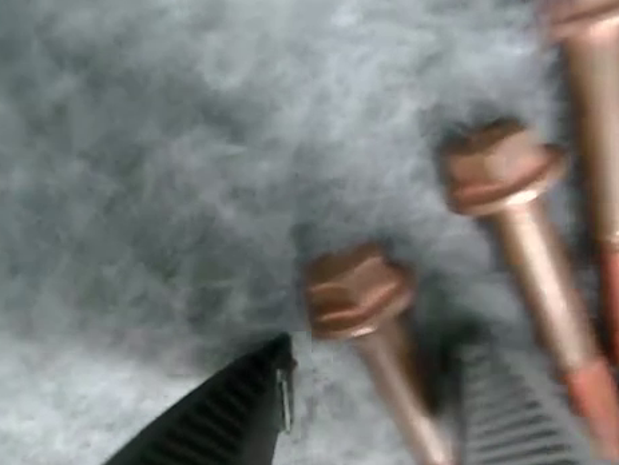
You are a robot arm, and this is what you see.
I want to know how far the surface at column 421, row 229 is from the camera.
Roughly 4.3 in.
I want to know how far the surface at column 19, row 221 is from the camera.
Roughly 4.3 in.
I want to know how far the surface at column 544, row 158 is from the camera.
Roughly 4.0 in.
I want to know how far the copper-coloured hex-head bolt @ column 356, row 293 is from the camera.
Roughly 4.1 in.
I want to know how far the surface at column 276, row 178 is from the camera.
Roughly 4.2 in.
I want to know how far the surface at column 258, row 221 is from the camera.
Roughly 4.3 in.
